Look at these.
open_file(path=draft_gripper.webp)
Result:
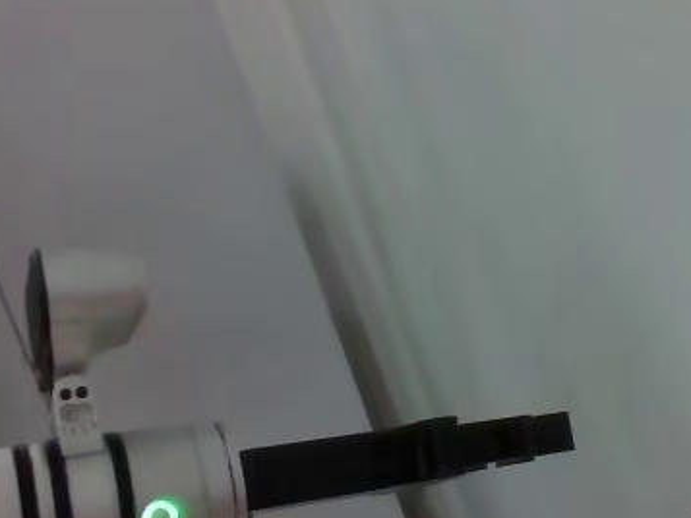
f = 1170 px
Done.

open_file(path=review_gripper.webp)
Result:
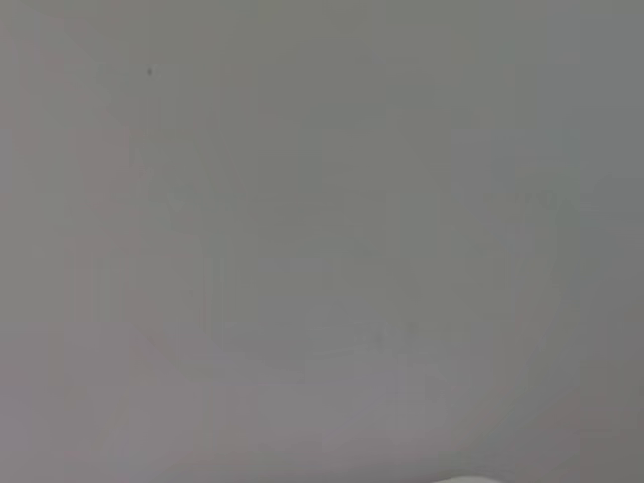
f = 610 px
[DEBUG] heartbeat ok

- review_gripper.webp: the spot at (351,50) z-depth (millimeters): 306
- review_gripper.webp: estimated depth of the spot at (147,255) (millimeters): 329
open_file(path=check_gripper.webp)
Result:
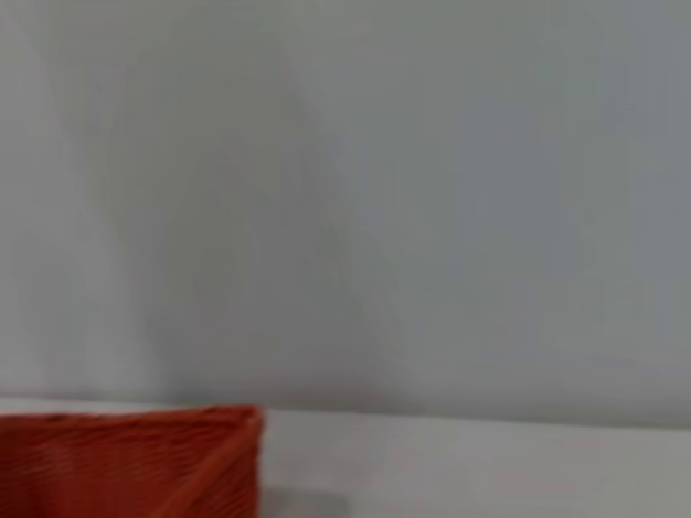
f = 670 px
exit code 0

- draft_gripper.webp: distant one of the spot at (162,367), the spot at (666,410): spot at (162,367)
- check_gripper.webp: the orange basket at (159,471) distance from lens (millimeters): 478
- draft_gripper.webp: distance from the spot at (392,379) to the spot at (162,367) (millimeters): 333
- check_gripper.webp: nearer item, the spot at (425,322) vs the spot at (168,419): spot at (168,419)
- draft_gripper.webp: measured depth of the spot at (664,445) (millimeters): 897
